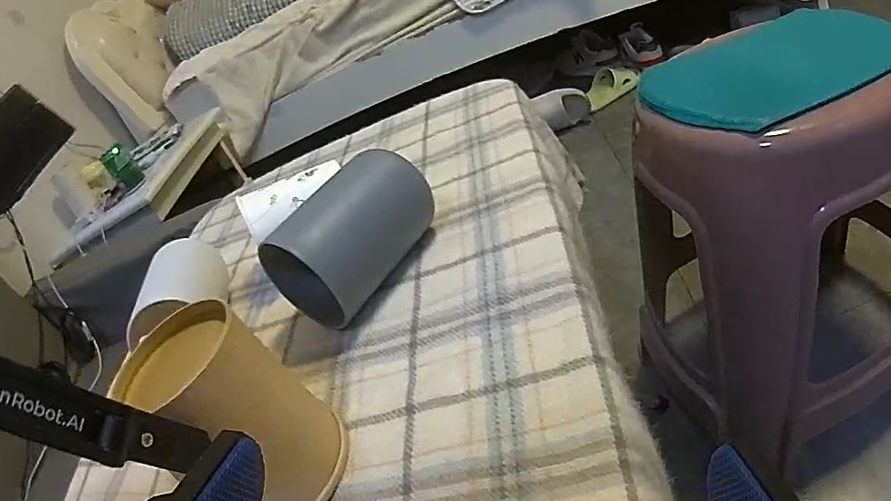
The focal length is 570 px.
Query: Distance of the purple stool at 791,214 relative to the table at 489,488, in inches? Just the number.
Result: 14.1
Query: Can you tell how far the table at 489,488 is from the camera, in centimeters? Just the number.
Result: 21.9
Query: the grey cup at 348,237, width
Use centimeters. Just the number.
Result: 7.0
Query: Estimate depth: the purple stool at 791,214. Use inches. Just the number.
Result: 16.8
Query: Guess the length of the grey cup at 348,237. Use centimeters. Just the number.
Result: 12.0
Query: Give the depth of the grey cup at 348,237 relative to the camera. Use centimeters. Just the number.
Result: 31.4
